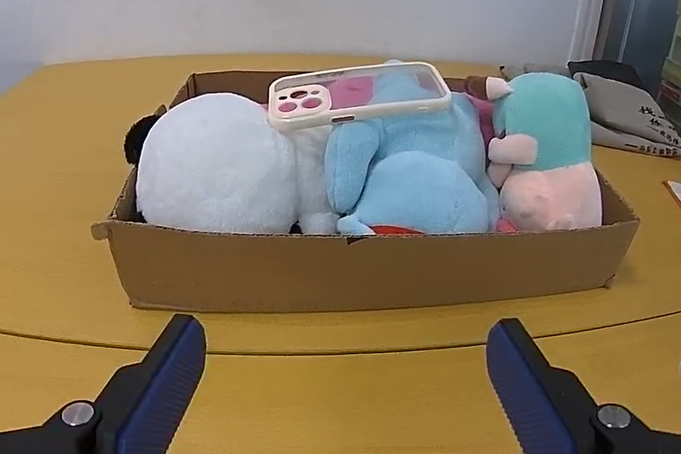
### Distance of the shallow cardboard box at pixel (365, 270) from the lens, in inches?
It's about 12.6in away.

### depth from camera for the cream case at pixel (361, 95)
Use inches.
14.1in, roughly.

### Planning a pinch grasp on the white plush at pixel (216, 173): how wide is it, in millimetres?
Roughly 142mm.

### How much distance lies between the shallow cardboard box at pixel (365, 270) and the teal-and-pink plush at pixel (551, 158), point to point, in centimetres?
They're about 17.9cm apart.

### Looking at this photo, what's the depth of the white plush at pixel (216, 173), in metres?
0.306m or so.

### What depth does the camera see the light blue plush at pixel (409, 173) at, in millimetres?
Estimated at 333mm.

